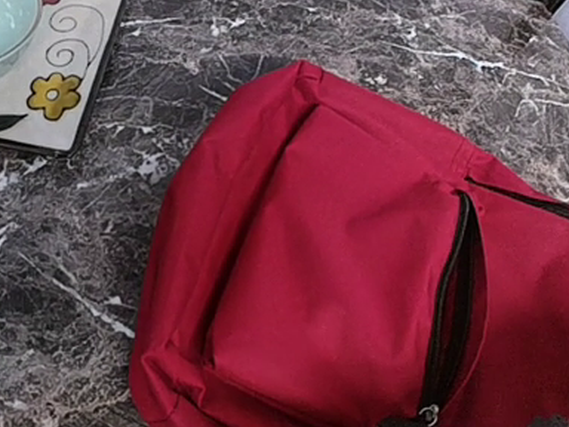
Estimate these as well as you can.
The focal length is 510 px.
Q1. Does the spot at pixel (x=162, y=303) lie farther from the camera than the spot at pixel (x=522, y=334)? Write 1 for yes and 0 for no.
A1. 0

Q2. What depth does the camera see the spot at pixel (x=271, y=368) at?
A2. It's about 29.8 cm away.

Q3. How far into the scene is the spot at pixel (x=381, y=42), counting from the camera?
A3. It's 54.6 cm away.

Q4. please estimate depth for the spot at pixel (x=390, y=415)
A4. Depth: 29.6 cm.

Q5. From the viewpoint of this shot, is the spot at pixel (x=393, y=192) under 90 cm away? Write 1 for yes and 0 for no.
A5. 1

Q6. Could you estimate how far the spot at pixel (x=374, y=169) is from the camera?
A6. Approximately 41.2 cm.

